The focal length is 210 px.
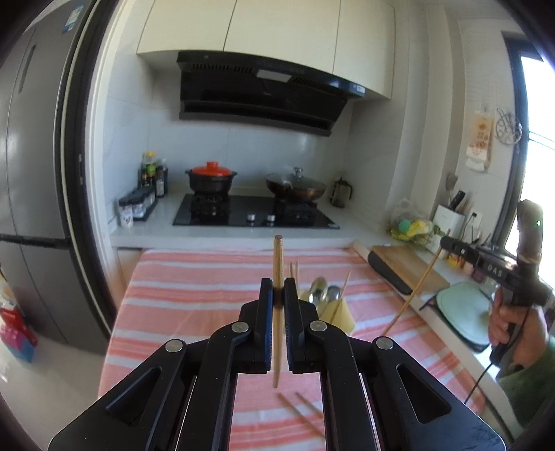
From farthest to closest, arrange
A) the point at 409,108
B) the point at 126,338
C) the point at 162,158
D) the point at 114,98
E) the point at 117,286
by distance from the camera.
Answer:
the point at 162,158
the point at 409,108
the point at 117,286
the point at 114,98
the point at 126,338

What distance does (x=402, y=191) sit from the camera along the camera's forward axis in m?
1.007

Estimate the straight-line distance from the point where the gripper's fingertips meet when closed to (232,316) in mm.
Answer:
424

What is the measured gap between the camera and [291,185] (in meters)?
0.937

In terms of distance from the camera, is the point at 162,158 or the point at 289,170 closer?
the point at 162,158

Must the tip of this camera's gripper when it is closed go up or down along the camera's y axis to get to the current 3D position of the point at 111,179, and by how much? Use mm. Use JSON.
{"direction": "up", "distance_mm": 225}

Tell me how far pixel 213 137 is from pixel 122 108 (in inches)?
23.50

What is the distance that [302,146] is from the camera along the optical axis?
4.194 feet

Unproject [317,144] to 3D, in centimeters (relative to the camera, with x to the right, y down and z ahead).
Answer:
(27.1, -55.0, 129.6)

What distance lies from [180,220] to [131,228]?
0.689 feet

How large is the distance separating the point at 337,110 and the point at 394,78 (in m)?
0.406

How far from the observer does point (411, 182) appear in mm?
1003

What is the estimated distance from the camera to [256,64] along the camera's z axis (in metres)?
0.697

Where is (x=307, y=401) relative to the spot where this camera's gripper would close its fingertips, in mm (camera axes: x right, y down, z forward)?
(61, 298, 181)

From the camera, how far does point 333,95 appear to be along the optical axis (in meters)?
0.962

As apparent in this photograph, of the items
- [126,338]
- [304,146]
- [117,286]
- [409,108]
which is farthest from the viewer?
[304,146]

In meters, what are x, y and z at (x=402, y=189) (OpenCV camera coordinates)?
(0.687, -0.217, 1.003)

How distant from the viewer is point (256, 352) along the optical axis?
0.218 feet

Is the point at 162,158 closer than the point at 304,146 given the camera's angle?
Yes

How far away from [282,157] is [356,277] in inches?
33.94

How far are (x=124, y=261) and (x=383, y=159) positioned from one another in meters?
1.331

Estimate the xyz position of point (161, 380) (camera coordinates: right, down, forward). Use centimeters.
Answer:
(-3.3, 4.4, 4.4)

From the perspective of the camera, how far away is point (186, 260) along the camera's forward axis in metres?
0.682

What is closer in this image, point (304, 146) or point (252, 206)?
point (252, 206)

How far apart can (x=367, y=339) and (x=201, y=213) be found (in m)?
0.810

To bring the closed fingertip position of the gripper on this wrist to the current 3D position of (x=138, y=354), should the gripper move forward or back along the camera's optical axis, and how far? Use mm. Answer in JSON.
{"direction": "forward", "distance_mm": 198}

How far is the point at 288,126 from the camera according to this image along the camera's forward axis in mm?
1119
